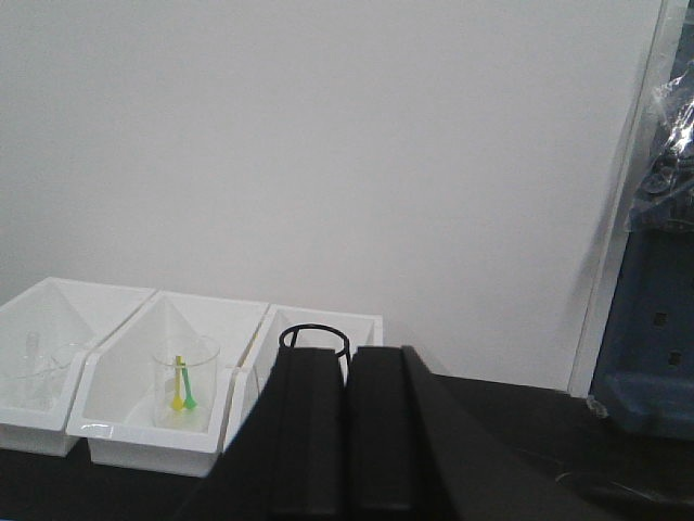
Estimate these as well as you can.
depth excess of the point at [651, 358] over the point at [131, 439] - 21.4 cm.
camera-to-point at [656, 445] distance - 68.9 cm.
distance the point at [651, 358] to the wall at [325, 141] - 53.6 cm.
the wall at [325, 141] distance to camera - 71.9 cm.
